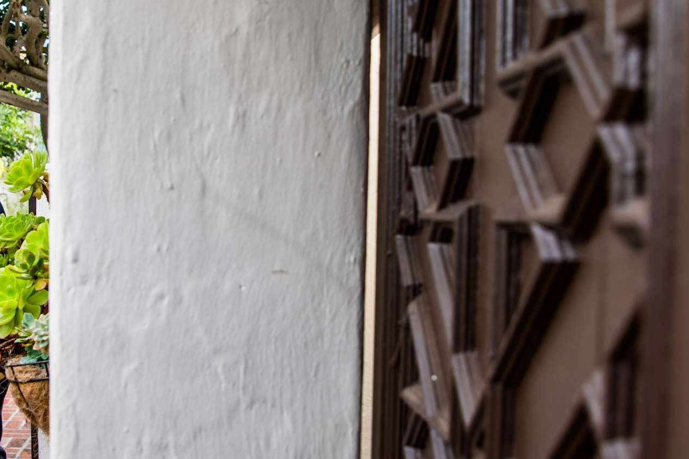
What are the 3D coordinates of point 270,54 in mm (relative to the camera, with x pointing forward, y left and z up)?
(1828, 160, 374)

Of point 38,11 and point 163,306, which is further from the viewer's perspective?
point 38,11

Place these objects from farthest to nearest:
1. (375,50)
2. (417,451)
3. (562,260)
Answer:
1. (375,50)
2. (417,451)
3. (562,260)

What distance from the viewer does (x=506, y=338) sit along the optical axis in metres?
0.96

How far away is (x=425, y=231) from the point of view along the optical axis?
55.3 inches

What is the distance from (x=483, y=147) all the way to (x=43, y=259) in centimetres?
165

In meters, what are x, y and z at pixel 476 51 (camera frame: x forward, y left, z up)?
(1.16, -0.17, 0.23)

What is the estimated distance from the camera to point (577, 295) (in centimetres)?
85

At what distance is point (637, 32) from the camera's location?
27.9 inches

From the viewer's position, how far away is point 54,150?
5.74ft

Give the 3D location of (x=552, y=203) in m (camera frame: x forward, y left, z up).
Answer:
(0.87, -0.20, 0.03)

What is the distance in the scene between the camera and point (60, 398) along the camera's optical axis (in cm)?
174

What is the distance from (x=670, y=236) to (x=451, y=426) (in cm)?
66

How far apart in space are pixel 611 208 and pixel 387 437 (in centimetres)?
99

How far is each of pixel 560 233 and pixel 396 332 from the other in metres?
0.78

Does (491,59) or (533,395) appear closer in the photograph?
(533,395)

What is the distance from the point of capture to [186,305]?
5.85 feet

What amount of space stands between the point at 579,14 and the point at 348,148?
41.4 inches

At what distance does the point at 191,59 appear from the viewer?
1787mm

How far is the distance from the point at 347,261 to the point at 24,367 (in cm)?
104

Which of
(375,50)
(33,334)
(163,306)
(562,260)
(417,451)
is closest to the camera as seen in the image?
(562,260)

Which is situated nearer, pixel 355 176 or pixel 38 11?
pixel 355 176

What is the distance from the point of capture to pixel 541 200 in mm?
907
